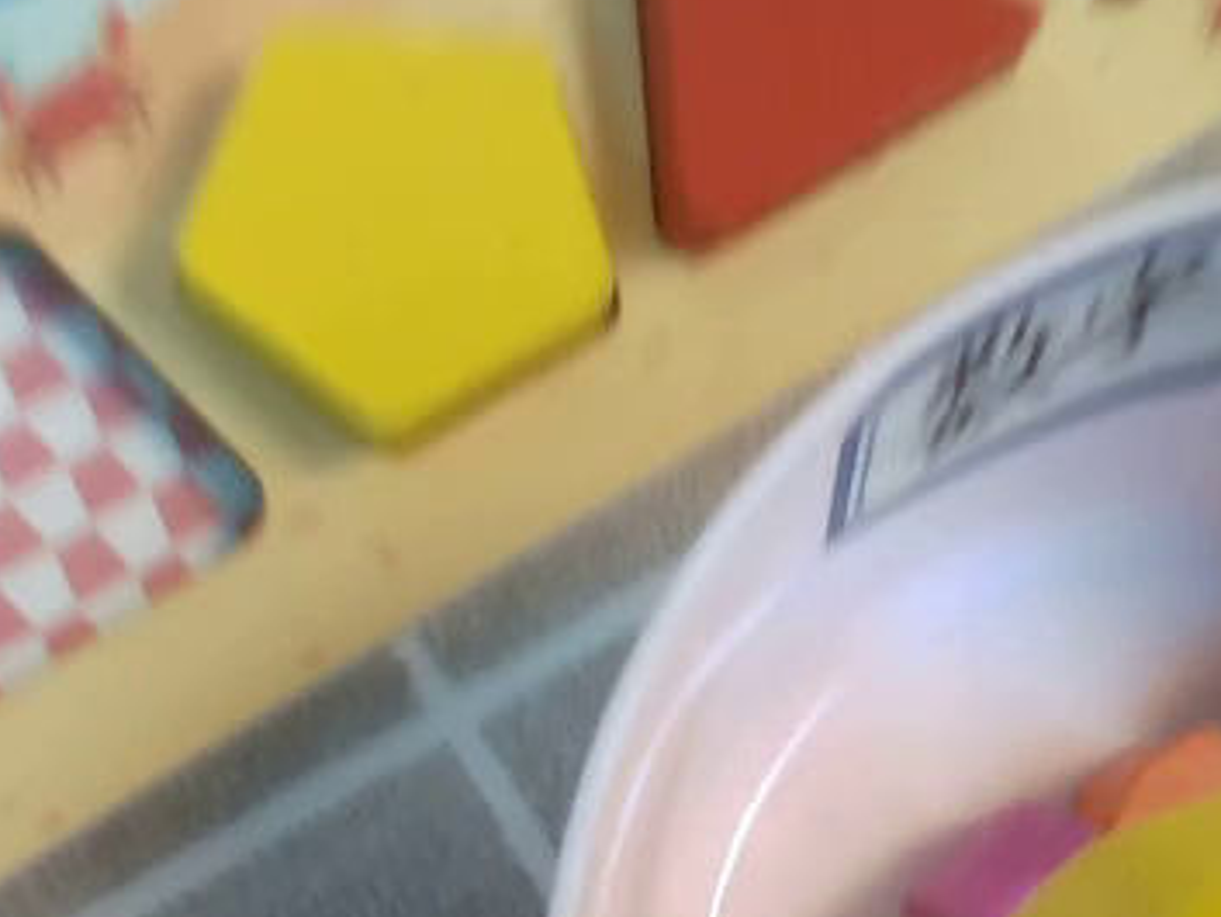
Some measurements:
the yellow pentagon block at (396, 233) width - 34 mm.
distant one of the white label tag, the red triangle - The red triangle.
